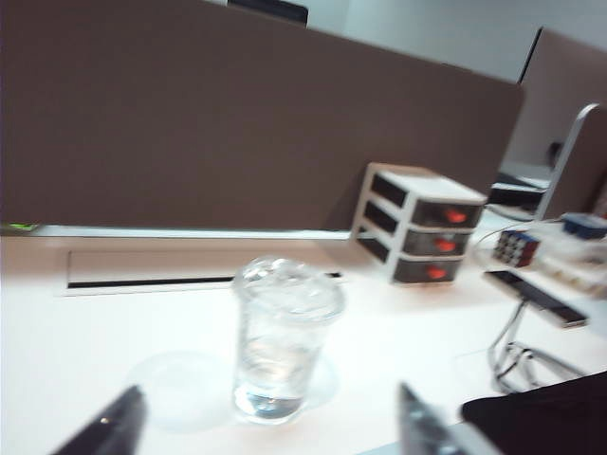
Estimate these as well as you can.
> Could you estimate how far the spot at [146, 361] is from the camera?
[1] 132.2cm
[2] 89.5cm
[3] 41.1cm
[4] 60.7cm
3
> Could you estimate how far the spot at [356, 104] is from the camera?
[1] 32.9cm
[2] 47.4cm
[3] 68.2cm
3
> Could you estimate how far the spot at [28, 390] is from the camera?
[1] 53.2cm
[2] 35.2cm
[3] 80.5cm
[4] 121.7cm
2
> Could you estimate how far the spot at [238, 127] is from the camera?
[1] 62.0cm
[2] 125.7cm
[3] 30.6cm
1
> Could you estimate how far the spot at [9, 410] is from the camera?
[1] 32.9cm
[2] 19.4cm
1
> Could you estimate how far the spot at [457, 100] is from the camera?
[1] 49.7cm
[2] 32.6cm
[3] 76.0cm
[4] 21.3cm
3
